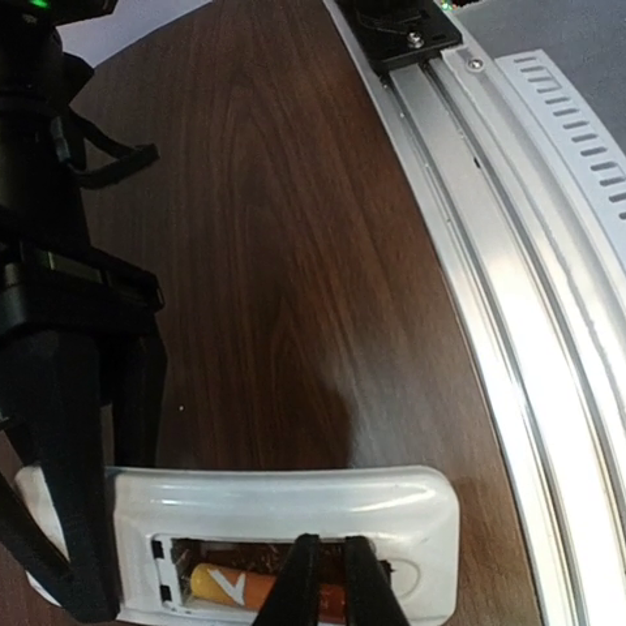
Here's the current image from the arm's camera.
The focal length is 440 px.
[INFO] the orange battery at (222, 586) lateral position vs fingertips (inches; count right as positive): -1.1
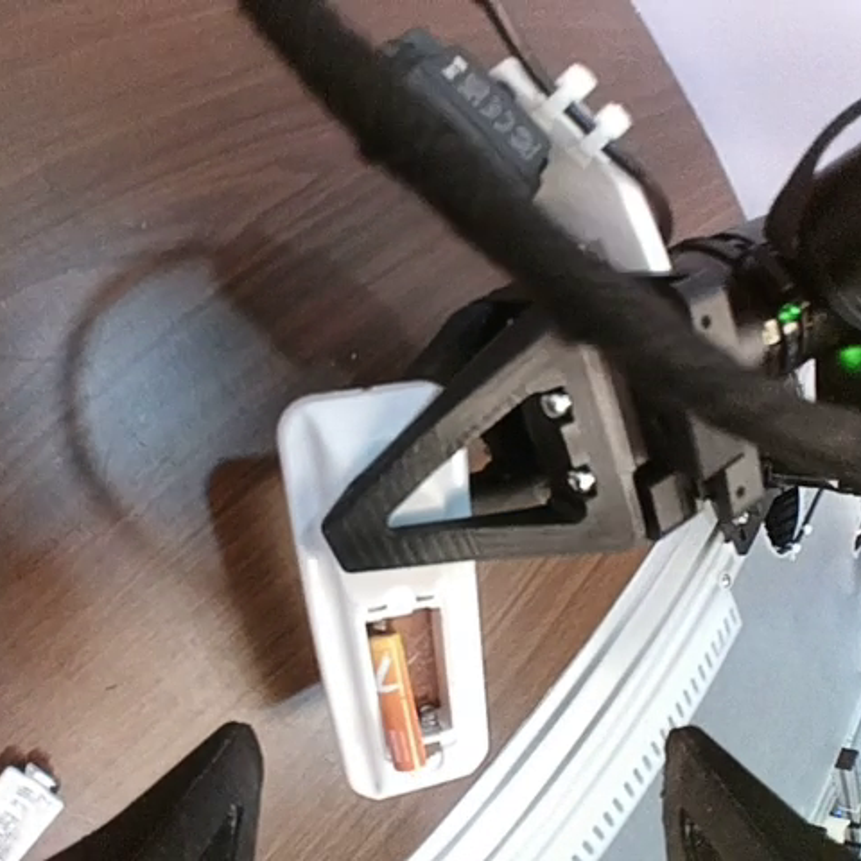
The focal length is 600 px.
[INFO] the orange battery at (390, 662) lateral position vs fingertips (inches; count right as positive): -0.8
